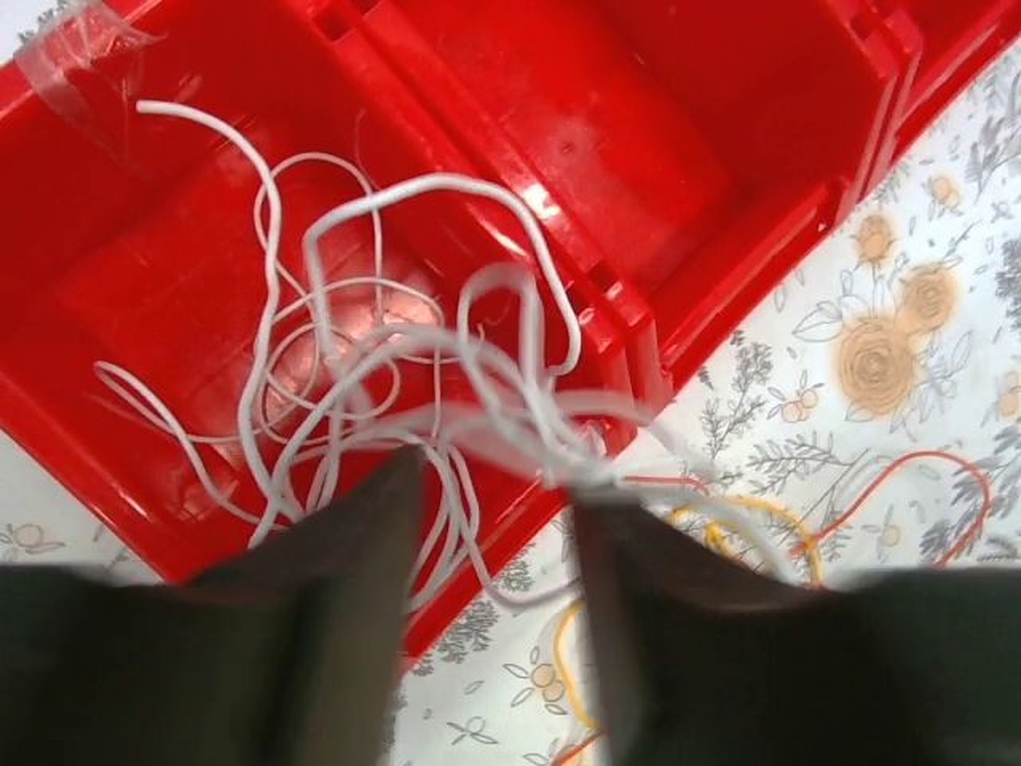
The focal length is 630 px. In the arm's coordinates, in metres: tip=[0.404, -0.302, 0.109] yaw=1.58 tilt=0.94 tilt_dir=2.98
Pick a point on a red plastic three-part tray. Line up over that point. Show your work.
Red plastic three-part tray: pixel (686, 144)
Where the gripper would land: (454, 451)
Gap right in the picture ~ 0.096 m
Gap up in the picture ~ 0.120 m
Picture right, in the arm's axes = (cos(yaw), sin(yaw)) = (cos(1.58), sin(1.58)) = (-0.009, 1.000)
Picture up, in the arm's axes = (-sin(yaw), cos(yaw)) = (-1.000, -0.009)
Move = gap right * picture right + gap up * picture up = 0.096 * (-0.009, 1.000) + 0.120 * (-1.000, -0.009) = (-0.121, 0.095) m
New position = tip + move = (0.404, -0.302) + (-0.121, 0.095) = (0.283, -0.207) m
Length of the move = sqrt((-0.121)**2 + 0.095**2) = 0.154 m
Lined up before moving (within 0.02 m)? 0.154 >= 0.02, so no
